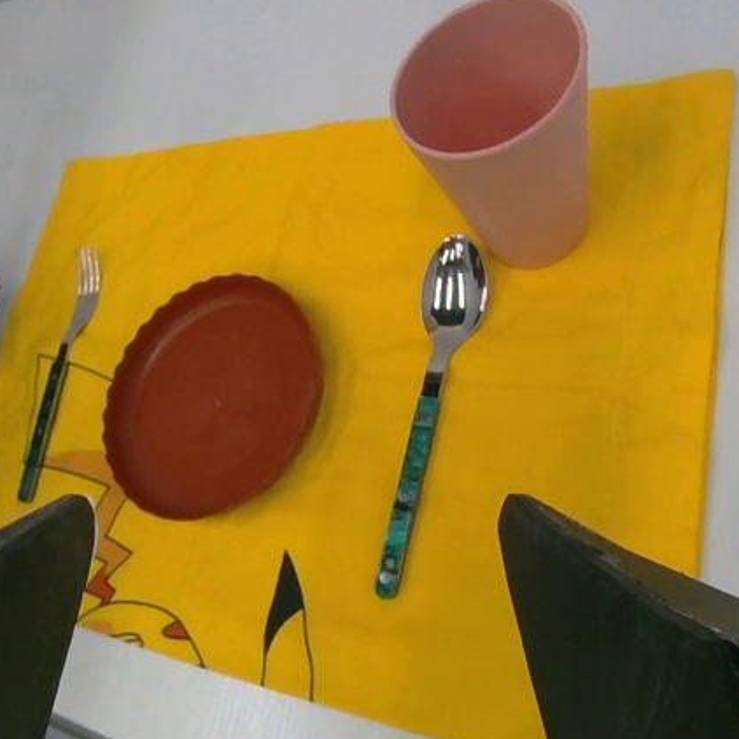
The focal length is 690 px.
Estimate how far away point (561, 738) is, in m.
0.12
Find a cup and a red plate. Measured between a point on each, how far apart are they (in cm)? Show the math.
Cup: pixel (489, 98), depth ~ 35.2 cm
Red plate: pixel (216, 387), depth ~ 47.5 cm
Gap across the image ~ 21.4 cm
Depth gap = 47.5 - 35.2 = 12.3 cm
Straight-line distance = sqrt(gap across the image**2 + depth gap**2) = sqrt(21.4**2 + 12.3**2) = 24.7 cm
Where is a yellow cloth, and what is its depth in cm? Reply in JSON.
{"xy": [578, 405], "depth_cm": 36.1}
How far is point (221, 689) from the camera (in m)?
0.41
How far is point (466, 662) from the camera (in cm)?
34.8
